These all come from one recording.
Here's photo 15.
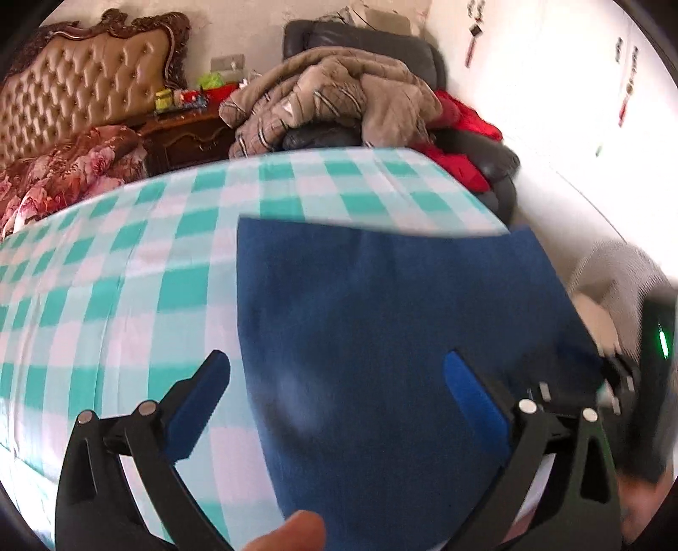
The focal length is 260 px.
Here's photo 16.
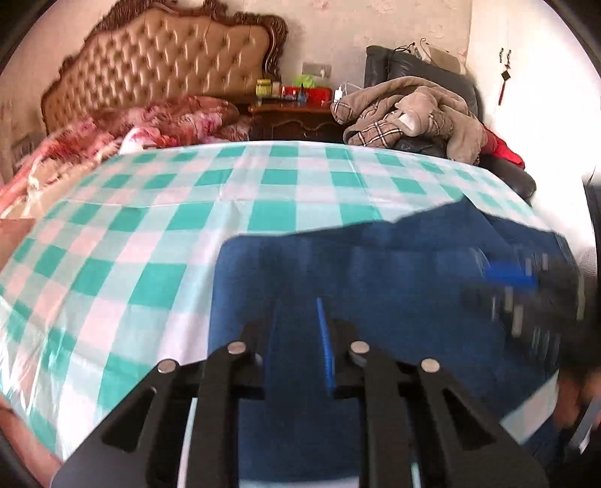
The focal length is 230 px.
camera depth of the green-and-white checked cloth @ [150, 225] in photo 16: 270 millimeters.
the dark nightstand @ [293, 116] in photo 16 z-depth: 938 millimeters.
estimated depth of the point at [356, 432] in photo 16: 108 millimeters.
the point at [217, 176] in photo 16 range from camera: 364 millimeters.
